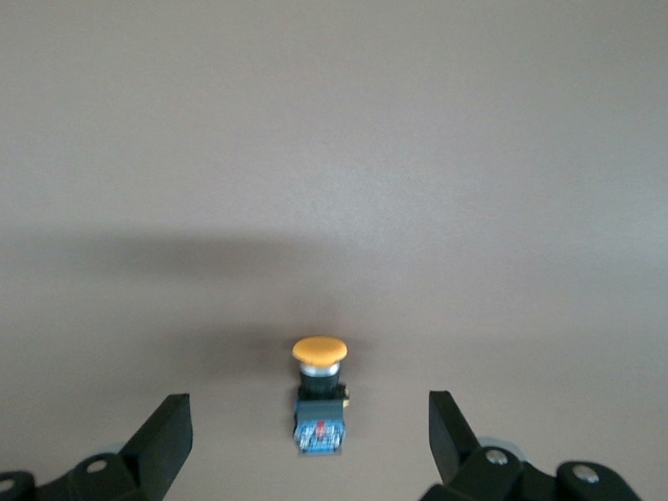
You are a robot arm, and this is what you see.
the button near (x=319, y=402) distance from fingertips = 13.9 cm
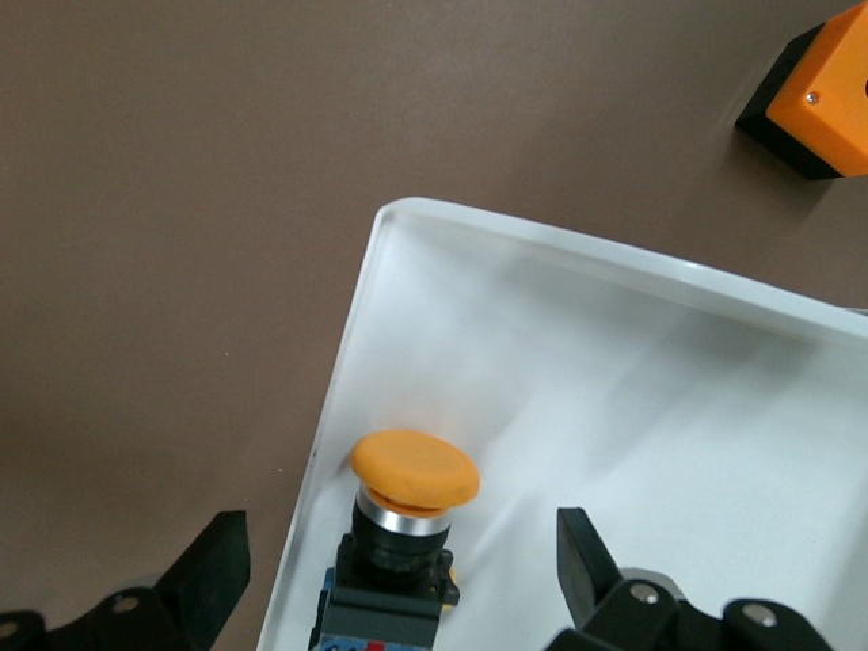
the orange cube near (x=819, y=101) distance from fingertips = 34.6 cm
